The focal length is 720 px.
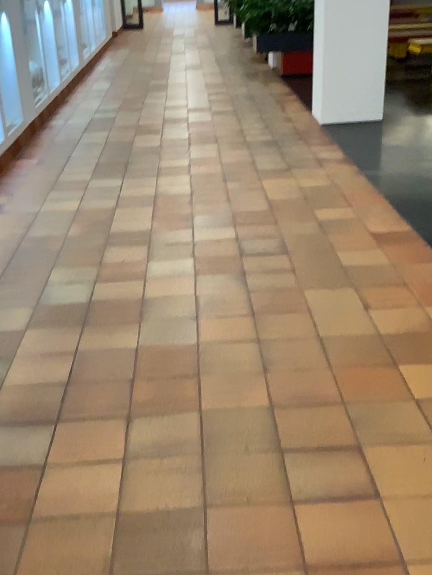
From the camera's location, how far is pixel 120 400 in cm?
262

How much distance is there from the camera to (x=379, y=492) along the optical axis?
2089 millimetres

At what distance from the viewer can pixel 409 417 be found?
2.46m

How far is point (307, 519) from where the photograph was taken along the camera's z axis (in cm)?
201

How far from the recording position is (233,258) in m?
3.81

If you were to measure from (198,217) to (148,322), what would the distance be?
52.2 inches

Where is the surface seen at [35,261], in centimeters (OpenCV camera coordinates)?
(-98, -14, 393)

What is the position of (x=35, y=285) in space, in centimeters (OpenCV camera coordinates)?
(-91, -1, 366)

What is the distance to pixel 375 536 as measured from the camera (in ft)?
6.36

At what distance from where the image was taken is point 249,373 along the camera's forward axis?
2.75 metres

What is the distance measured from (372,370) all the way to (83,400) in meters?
1.09

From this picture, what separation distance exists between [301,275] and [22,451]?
1724mm

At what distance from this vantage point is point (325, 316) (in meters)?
3.19

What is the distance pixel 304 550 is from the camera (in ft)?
6.24

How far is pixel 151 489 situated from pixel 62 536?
0.30 m

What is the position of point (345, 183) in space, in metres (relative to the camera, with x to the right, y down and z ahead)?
(0.86, -0.69, 4.82)
